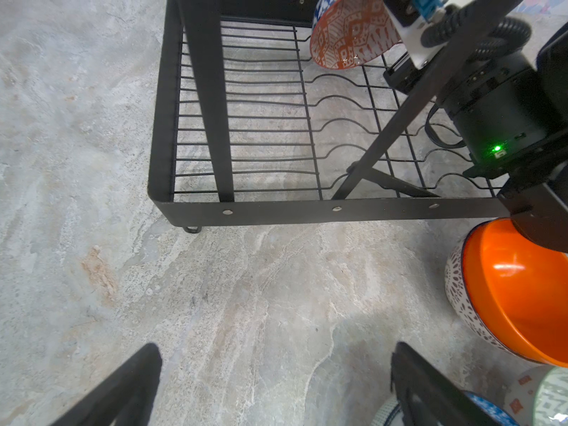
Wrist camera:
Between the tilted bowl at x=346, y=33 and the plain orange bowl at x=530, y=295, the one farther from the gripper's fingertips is the tilted bowl.
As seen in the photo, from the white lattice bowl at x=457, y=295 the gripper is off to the left.
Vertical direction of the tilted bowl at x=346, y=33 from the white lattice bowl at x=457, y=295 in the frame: up
